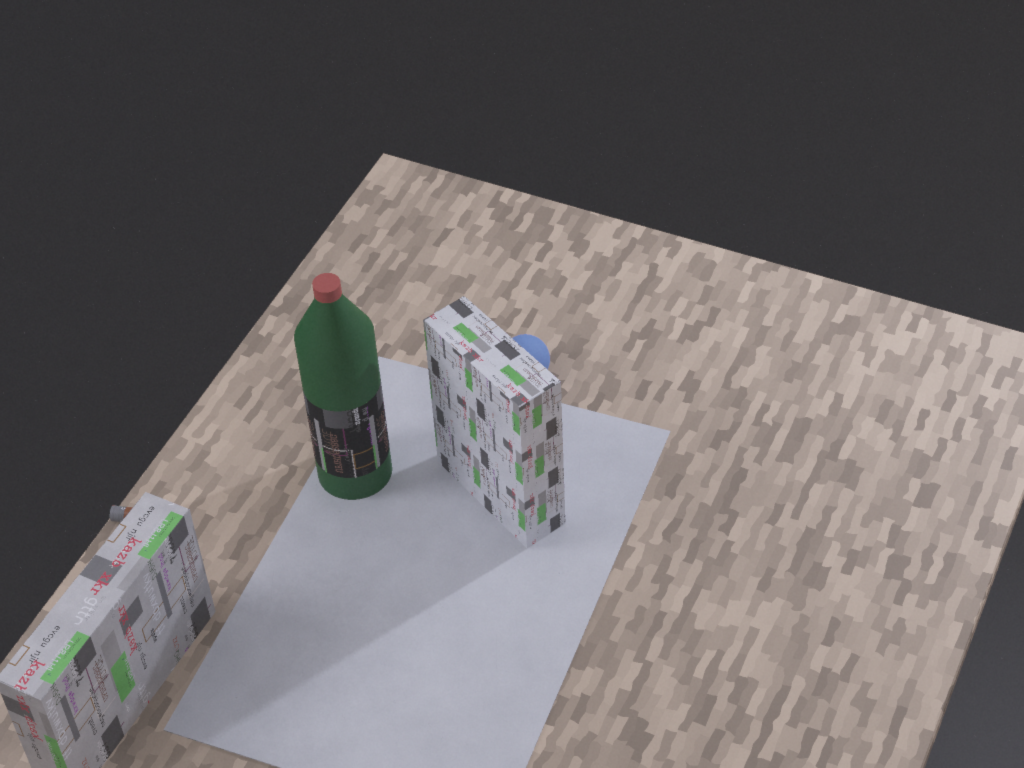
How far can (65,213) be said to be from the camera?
381.5 centimetres

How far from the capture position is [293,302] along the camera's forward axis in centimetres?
252.6

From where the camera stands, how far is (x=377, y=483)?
7.530 ft

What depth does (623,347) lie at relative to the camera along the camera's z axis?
2449 millimetres

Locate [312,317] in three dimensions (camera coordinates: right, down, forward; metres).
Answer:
(-0.214, -0.071, 2.120)

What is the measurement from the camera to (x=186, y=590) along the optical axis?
212.0 centimetres

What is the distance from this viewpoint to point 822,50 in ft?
13.316

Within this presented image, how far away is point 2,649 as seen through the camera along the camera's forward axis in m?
3.128

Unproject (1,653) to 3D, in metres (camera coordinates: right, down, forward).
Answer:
(-0.805, 0.425, 3.123)

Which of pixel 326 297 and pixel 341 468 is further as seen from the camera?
pixel 341 468

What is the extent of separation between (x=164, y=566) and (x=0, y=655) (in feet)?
3.862

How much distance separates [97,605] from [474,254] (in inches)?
31.23

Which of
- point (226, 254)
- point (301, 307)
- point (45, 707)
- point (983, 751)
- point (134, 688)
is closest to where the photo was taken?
point (45, 707)

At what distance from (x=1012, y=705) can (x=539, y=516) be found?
43.55 inches

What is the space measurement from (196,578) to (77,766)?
0.774 feet

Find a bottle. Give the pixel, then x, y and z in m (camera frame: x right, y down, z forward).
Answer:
[343, 393], at (-0.184, 0.010, 2.165)

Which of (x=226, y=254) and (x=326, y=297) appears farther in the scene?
(x=226, y=254)

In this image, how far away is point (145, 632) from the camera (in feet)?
6.775
